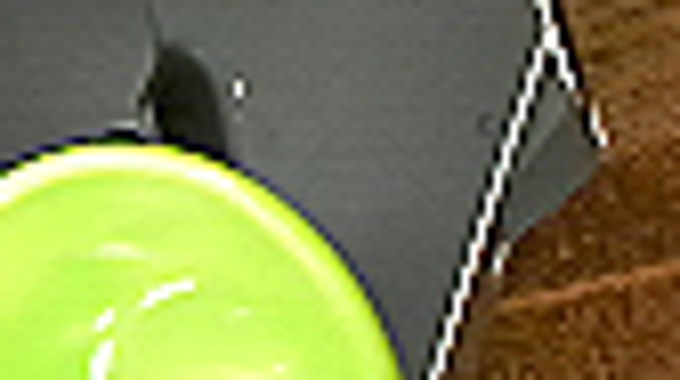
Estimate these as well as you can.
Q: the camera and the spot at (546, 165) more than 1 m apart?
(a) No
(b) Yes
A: a
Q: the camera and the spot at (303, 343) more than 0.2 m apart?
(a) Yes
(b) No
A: b
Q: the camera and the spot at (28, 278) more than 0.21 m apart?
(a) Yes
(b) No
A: b
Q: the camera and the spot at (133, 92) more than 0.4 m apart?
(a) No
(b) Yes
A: b
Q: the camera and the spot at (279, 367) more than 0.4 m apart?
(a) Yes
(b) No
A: b
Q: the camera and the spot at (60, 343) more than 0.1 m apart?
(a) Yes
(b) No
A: a
